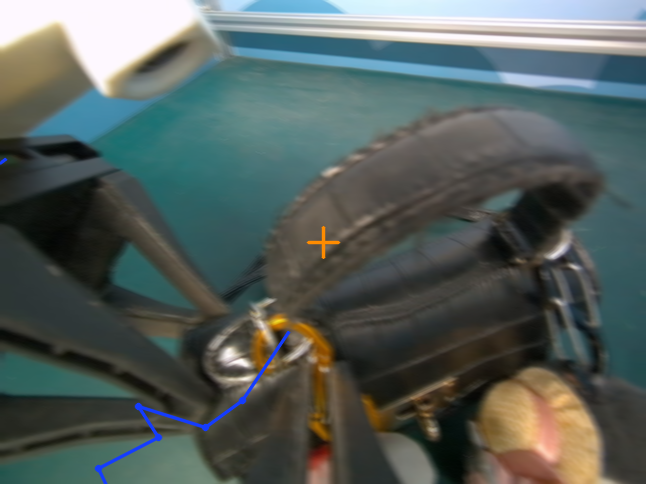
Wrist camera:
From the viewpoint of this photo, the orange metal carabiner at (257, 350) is 103mm away.
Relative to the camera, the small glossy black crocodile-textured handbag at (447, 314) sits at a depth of 117mm.
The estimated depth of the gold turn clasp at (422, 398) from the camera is 124mm.
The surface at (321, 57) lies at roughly 604mm from the camera.
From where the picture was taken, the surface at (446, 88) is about 501mm away.
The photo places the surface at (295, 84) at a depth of 580mm.
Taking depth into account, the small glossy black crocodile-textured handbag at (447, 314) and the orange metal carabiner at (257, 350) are 79mm apart.
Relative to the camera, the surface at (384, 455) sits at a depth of 65mm.
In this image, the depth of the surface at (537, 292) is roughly 121mm.
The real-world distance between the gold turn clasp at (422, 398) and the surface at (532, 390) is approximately 43mm.
